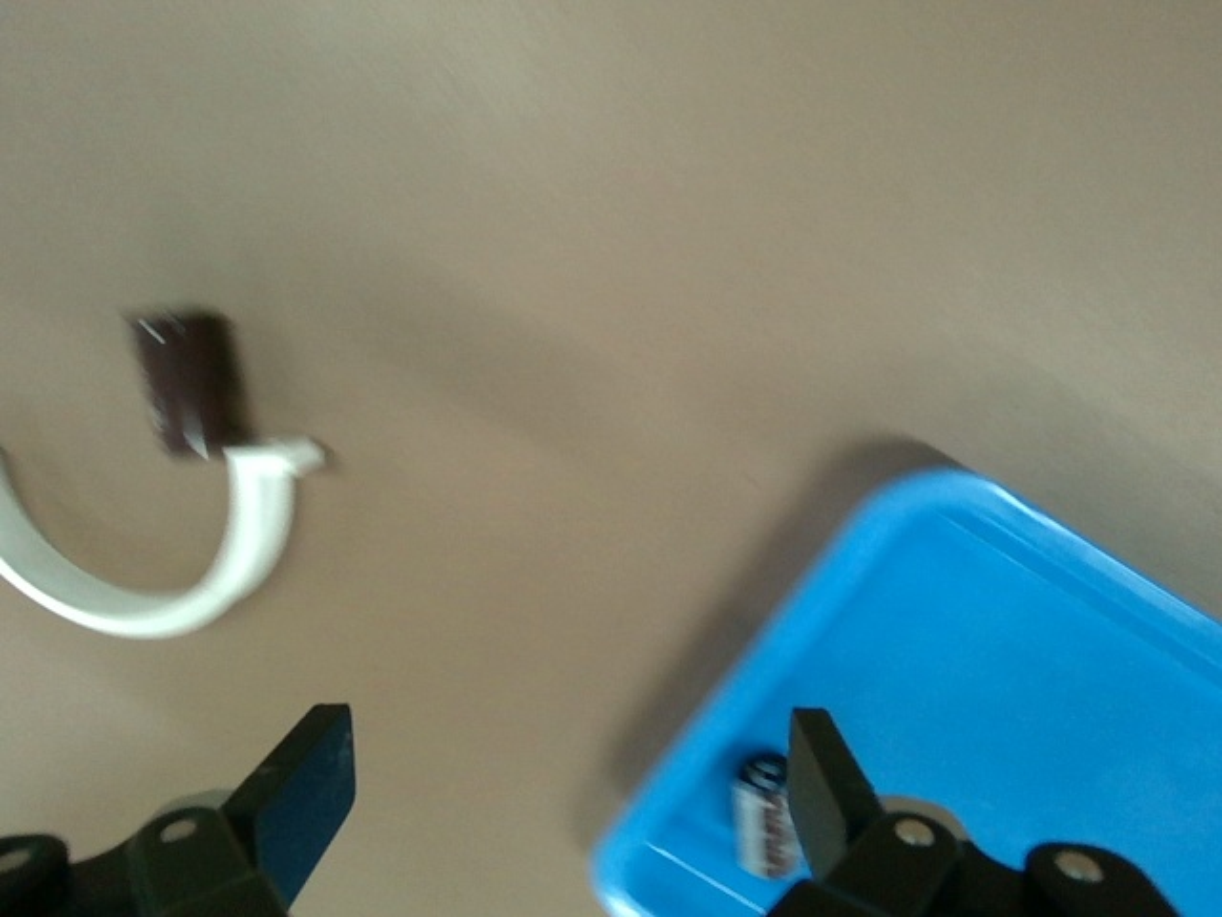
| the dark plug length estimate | 0.062 metres |
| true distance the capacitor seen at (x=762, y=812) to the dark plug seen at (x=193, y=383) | 0.309 metres |
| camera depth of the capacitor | 0.327 metres |
